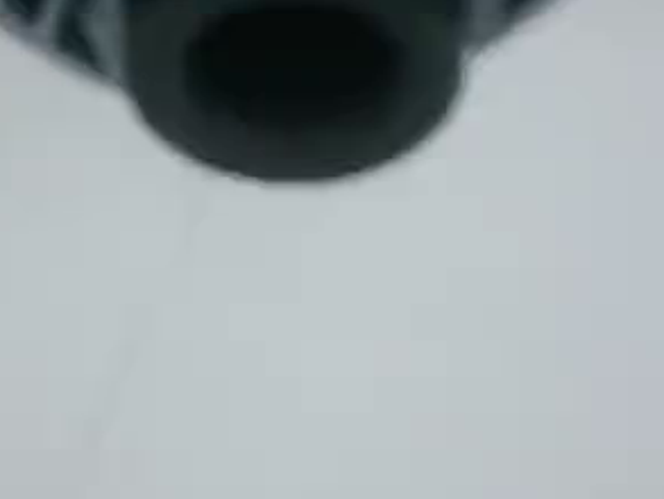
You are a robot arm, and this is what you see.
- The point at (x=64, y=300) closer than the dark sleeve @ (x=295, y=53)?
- Nope
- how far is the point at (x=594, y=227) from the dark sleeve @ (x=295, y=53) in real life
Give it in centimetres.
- The distance is about 18.0 cm.
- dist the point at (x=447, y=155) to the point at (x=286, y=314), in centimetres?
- That's roughly 5.4 cm.
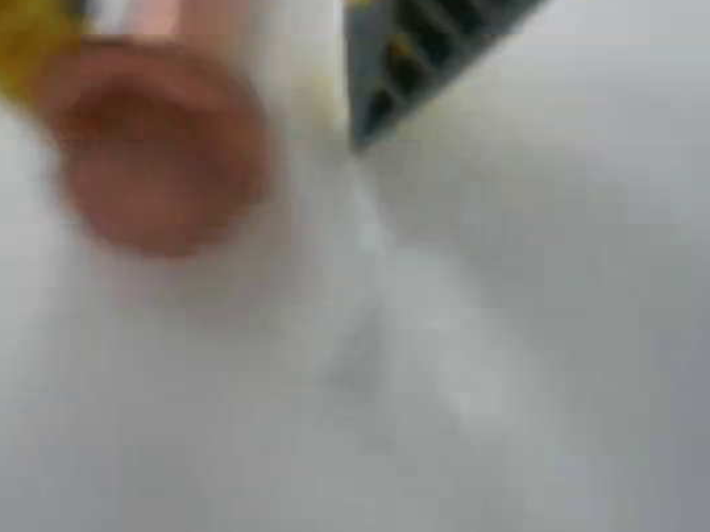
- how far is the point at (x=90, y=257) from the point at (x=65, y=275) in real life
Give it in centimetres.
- The distance is about 0.7 cm.
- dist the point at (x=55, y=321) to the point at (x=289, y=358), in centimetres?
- That's roughly 4.8 cm.
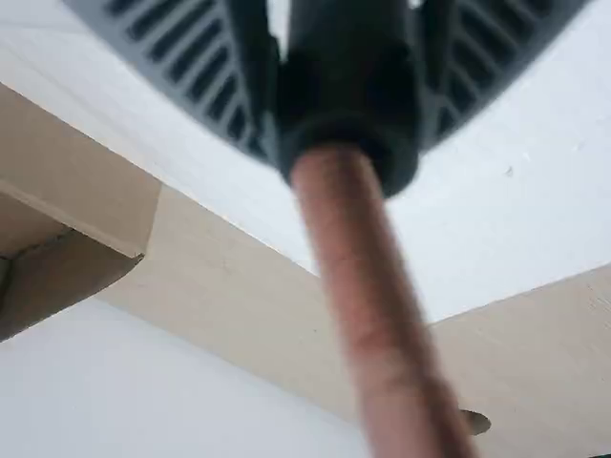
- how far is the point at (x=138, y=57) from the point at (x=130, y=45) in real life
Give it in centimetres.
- The distance is about 0.4 cm.
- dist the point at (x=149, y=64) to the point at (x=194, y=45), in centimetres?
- That's roughly 1.1 cm.
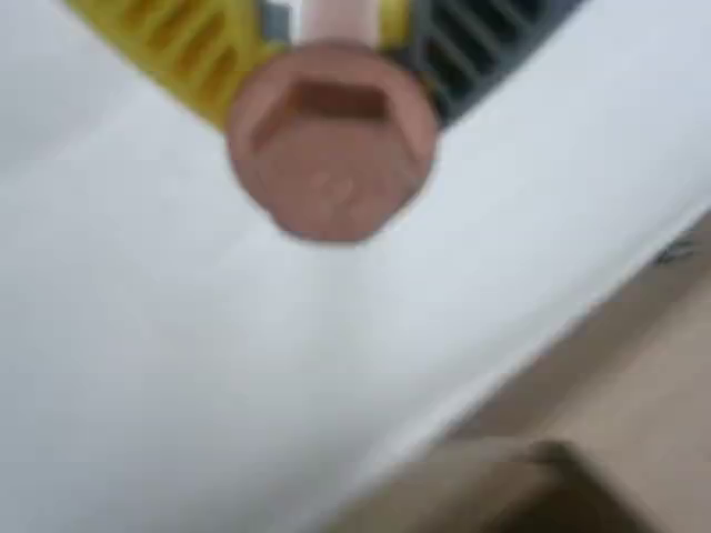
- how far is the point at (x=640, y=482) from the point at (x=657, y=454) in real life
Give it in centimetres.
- The distance is about 1.1 cm.
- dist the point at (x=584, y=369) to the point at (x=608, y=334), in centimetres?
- That's roughly 1.4 cm.
